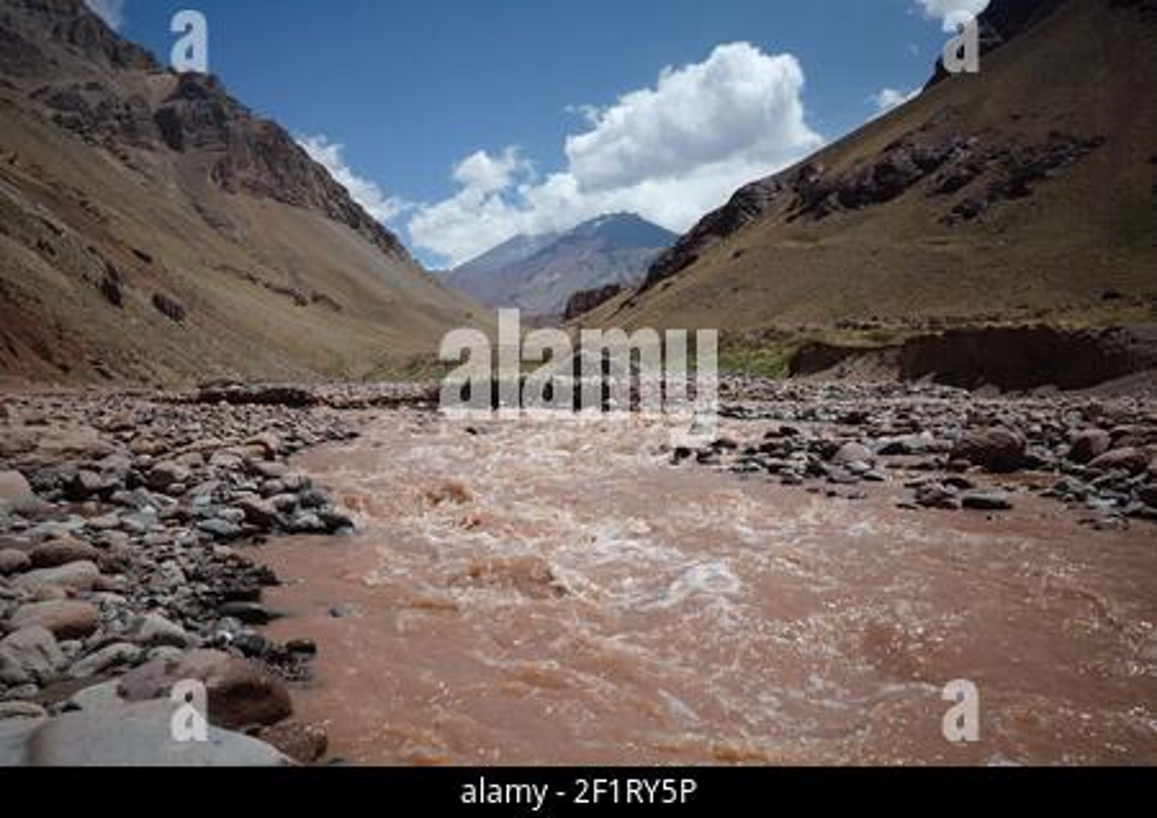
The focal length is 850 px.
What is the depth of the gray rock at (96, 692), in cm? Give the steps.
Edge pixels: (70, 703), (119, 689)
Actual span ≈ 31.2 cm
Span in pixels = sqrt((119 - 70)^2 + (703 - 689)^2) = 51 px
Depth = focal length * actual span / span in pixels = 850 * 31.2 / 51 = 520.0 cm
